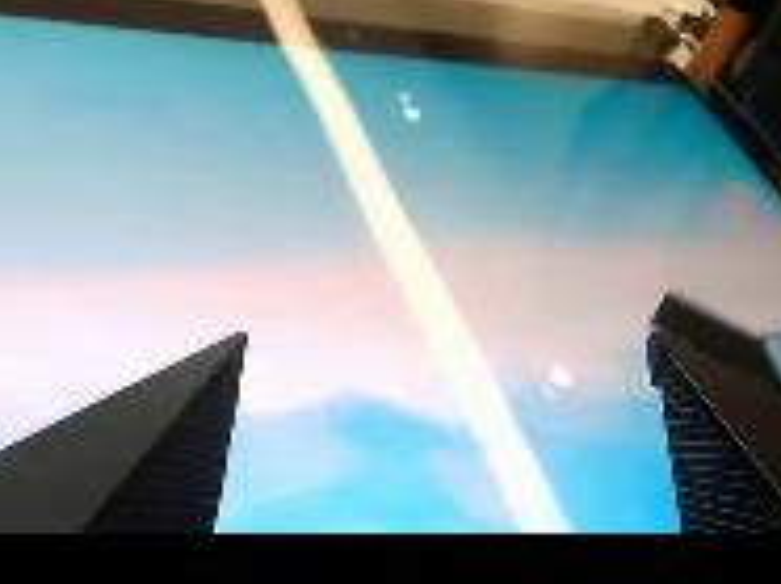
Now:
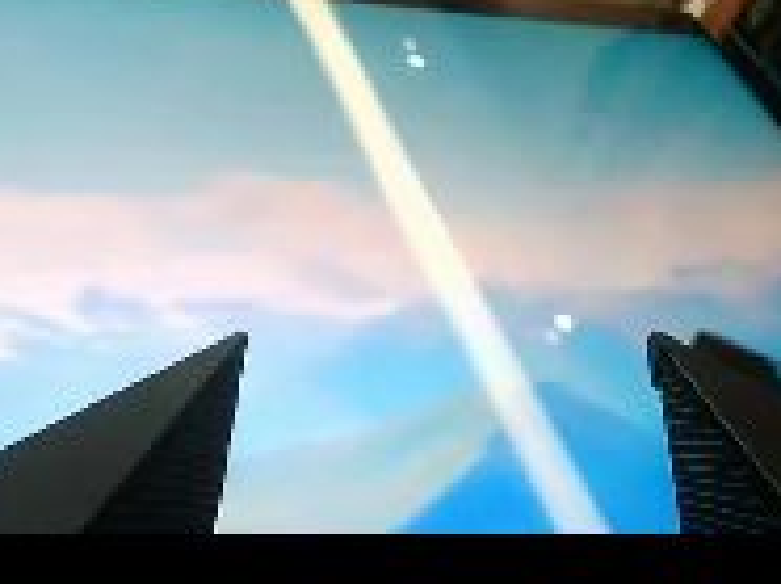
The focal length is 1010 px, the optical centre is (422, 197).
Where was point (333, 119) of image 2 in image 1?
[328, 169]
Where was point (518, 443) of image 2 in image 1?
[512, 494]
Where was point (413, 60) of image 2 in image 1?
[409, 113]
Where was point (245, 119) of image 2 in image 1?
[241, 169]
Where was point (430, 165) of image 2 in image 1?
[423, 215]
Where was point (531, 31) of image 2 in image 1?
[521, 82]
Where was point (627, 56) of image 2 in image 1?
[616, 107]
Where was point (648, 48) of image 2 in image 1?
[636, 98]
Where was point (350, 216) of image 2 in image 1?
[345, 265]
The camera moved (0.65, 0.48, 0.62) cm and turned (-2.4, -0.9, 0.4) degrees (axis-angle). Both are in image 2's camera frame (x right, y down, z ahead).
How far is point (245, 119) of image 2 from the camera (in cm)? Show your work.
In image 1: (241, 169)
Lens distortion: small
Without the rotation = (241, 169) rotated by (2.4, 0.9, -0.4) degrees = (257, 128)
Parallax in x = 257 - 245 = 12 px
Pixels from centre = 257 - 422 = -165 px
Depth = (focal length · move right - pixels from centre · move ahead) / parallax = (1010 · 0.65 - (-165) · 0.62) / 12 = (656.5 - (-102.3)) / 12 = 758.8 / 12 = 63.2 cm
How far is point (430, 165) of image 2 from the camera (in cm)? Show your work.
In image 1: (423, 215)
Lens distortion: small
Without the rotation = (423, 215) rotated by (2.4, 0.9, -0.4) degrees = (439, 173)
Parallax in x = 439 - 430 = 9 px, too small to triangulate
Estimated depth ≈ 68.5 cm
